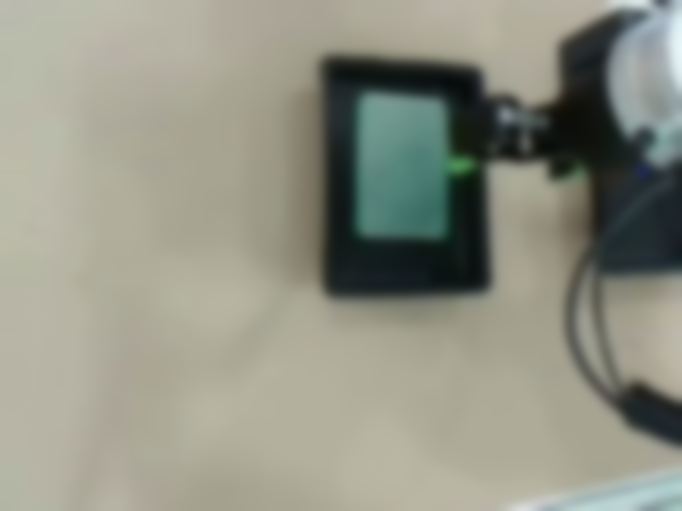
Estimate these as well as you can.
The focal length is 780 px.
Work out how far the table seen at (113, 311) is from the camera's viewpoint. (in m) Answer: 0.586
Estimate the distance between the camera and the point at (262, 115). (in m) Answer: 0.618
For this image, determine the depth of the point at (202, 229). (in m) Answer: 0.604
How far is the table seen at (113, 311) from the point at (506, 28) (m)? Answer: 0.412
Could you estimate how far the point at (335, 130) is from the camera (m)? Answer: 0.624
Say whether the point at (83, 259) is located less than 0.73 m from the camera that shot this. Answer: yes
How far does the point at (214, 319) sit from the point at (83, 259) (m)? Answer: 0.114
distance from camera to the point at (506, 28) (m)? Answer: 0.669
